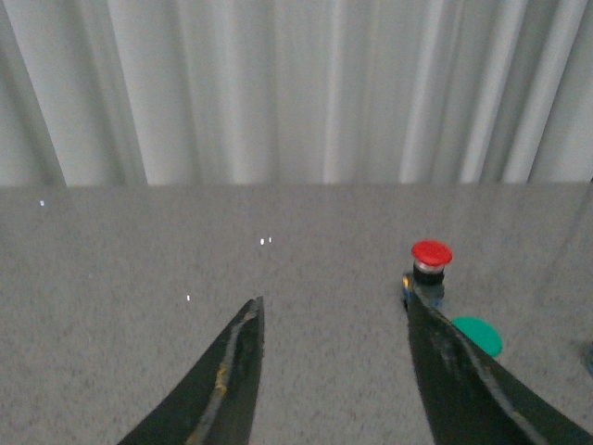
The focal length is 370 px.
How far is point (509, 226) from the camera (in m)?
0.53
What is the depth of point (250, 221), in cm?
55.4
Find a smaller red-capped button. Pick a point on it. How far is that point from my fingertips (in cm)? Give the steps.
Where the fingertips would meet: at (333, 295), depth ≈ 10.2 cm
Smaller red-capped button: at (431, 252), depth ≈ 35.2 cm
Forward = object depth - fingertip depth = 35.2 - 10.2 = 25.0 cm
Right of the fingertips ≈ 11.9 cm
Down from the fingertips ≈ 0.5 cm
Distance = √(forward² + right² + down²) = √(25.0² + 11.9² + 0.5²) = 27.7 cm
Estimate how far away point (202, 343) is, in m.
0.35
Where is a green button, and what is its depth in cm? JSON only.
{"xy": [478, 331], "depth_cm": 26.9}
